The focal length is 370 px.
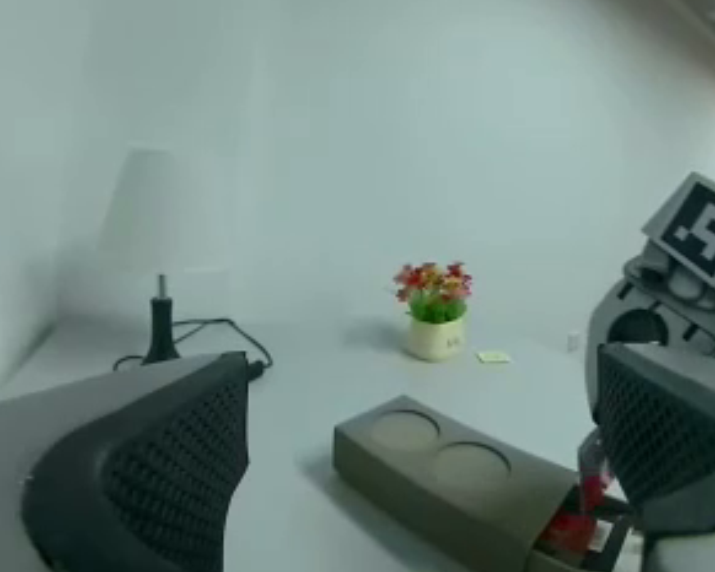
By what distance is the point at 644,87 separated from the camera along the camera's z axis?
152.7 cm

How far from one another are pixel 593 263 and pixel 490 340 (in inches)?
45.05

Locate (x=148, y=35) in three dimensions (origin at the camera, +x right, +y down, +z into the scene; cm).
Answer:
(-51.0, -52.9, 67.9)

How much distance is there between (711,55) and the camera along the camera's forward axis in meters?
1.762

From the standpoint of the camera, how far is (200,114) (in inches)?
30.37

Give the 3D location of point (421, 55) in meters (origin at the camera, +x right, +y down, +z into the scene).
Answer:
(0.210, -0.794, 1.101)

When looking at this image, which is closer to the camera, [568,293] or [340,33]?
[340,33]

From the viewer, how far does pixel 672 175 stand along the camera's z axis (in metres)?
1.777

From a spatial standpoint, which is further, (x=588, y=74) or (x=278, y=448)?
(x=588, y=74)

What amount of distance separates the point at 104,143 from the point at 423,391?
2.721 feet

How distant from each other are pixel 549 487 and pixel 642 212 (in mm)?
2049

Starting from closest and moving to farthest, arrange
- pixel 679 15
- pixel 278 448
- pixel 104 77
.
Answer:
pixel 278 448
pixel 104 77
pixel 679 15

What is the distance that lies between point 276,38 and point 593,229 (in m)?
1.630

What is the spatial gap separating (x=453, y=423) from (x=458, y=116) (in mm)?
1106

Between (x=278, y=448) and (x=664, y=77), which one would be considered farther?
(x=664, y=77)

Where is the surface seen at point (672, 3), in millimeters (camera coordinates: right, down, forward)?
(2179, -1793, 1474)

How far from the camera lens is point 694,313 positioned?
0.210 m

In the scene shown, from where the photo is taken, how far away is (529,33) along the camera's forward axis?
1.205 m

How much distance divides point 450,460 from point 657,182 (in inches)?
88.53

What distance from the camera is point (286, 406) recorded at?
600mm

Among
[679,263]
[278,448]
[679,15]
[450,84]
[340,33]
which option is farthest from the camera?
[679,15]

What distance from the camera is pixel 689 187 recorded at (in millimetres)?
196

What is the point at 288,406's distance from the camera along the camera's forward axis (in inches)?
23.60
